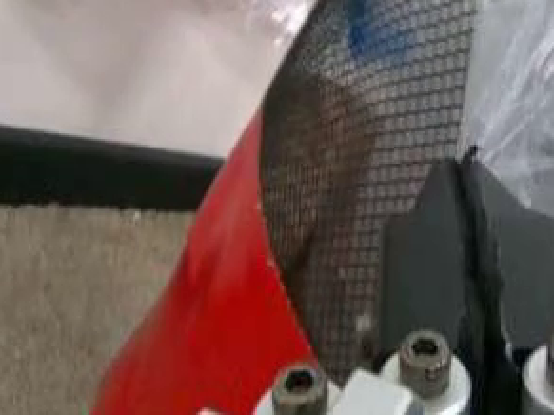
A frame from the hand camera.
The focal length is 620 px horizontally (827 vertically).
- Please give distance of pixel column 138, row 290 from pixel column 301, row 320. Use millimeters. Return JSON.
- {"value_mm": 353}
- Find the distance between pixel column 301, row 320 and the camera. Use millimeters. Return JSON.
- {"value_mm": 184}
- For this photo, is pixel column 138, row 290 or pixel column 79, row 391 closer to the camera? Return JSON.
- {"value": "pixel column 79, row 391"}
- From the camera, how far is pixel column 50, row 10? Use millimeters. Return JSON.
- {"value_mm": 416}
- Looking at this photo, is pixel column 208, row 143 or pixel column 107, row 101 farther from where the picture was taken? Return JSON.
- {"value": "pixel column 208, row 143"}
